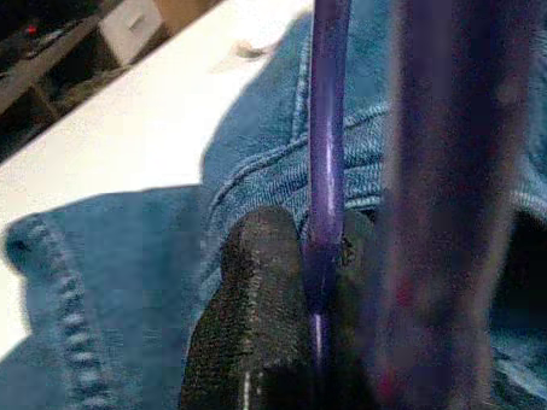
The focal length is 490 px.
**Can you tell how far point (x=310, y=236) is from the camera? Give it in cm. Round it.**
about 8 cm

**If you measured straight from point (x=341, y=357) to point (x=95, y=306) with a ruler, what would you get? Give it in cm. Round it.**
about 14 cm

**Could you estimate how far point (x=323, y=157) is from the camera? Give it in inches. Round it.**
about 3 in

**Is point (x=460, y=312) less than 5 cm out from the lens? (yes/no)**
no

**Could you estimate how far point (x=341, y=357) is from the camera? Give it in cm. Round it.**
about 7 cm

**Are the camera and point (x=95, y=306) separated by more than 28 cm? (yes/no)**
no

